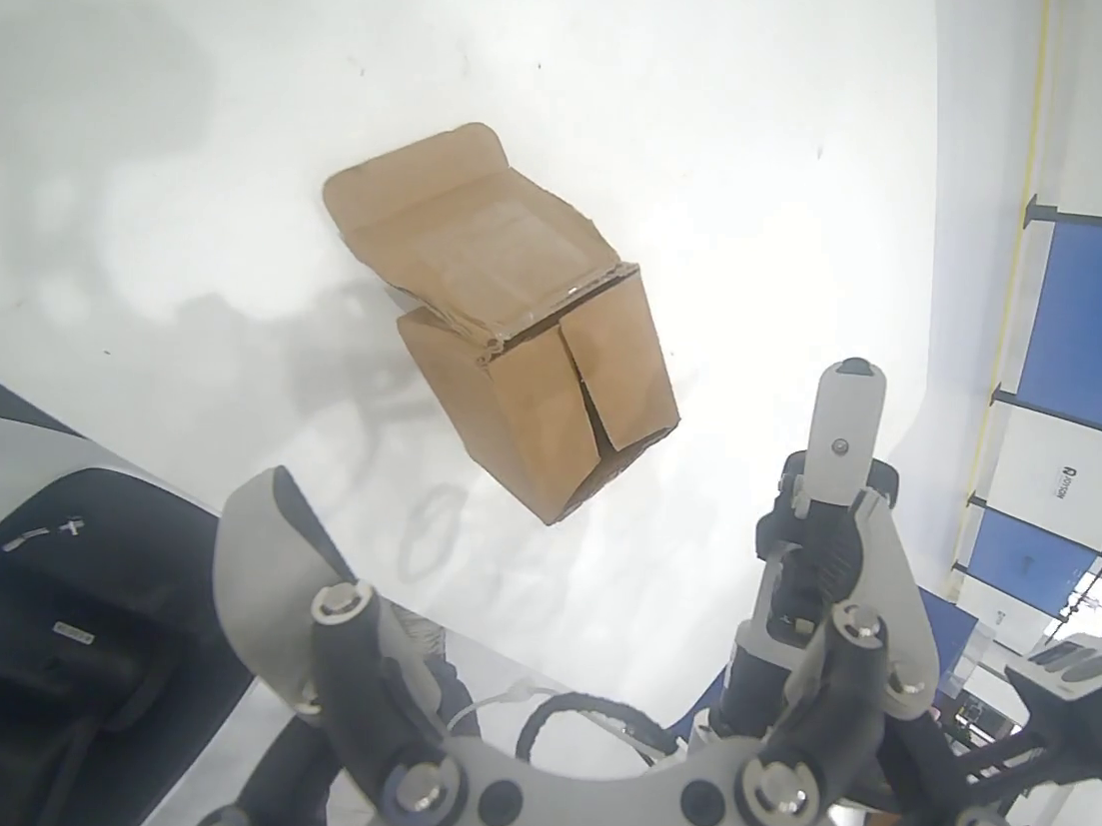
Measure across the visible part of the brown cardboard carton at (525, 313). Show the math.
Real size ≈ 15.7 cm
Edges: (424, 140), (618, 471)
Size in pixels = √((618 - 424)² + (471 - 140)²) = 384 px
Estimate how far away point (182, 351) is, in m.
0.17
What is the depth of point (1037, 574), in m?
4.31
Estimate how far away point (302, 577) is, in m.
0.09
